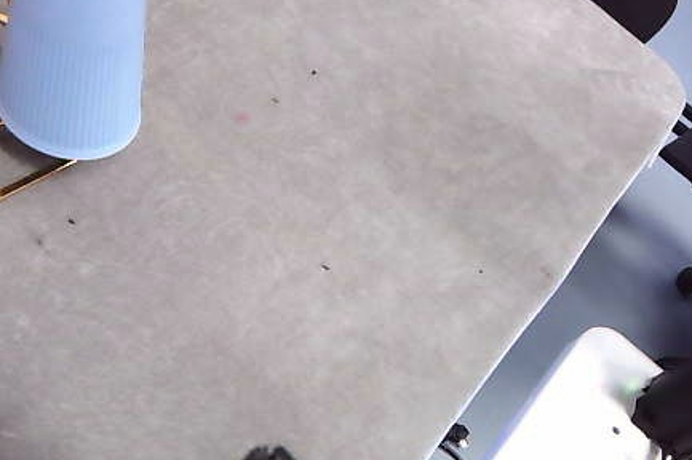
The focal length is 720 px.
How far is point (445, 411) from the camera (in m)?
0.455
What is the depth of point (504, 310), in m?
0.512
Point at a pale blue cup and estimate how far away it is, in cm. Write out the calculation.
Pixel: (69, 83)
Edge pixels: (3, 46), (142, 51)
Size in the image = √((142 − 3)² + (51 − 46)²) = 139 px
Real size ≈ 7.3 cm
Depth = focal length × real size ÷ size in the image = 720 × 7.3 ÷ 139 = 37.8 cm
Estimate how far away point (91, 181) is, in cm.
46.2
